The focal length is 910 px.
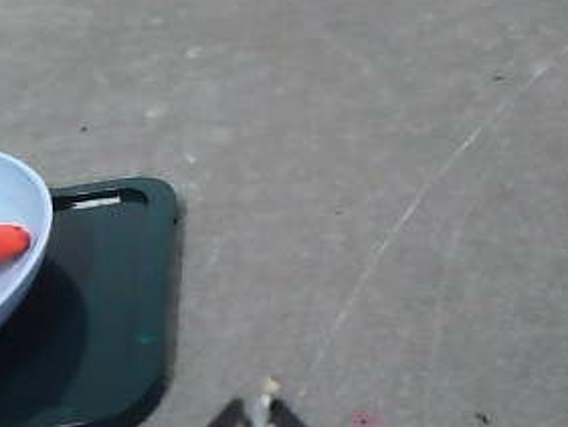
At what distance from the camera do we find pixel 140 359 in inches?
12.42

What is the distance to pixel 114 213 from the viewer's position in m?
0.408

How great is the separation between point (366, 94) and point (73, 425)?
26.5cm

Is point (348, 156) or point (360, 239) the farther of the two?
point (348, 156)

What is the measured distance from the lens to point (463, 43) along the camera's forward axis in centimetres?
53.2

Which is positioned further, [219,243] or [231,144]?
[231,144]

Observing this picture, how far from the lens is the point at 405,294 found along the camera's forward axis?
34.3 cm

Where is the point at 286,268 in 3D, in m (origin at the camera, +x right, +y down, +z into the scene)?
(0.001, 0.022, 0.365)

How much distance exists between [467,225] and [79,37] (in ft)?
1.138

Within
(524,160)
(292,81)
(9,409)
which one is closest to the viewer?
(9,409)

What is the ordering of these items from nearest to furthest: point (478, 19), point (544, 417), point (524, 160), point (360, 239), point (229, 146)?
point (544, 417)
point (360, 239)
point (524, 160)
point (229, 146)
point (478, 19)

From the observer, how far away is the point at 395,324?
0.328 m

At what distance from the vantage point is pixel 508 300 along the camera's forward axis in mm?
332

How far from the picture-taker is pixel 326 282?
354 mm

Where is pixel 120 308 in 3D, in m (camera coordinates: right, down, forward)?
(-0.063, 0.037, 0.348)

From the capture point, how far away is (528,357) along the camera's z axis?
0.306 metres

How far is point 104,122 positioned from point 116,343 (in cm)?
20.1

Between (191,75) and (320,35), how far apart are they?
8.8 cm

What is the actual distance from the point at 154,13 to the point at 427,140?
0.910 ft

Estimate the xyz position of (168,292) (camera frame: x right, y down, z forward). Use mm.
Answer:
(-46, 31, 360)

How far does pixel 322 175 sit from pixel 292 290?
8.8 cm

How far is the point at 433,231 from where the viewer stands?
376 millimetres
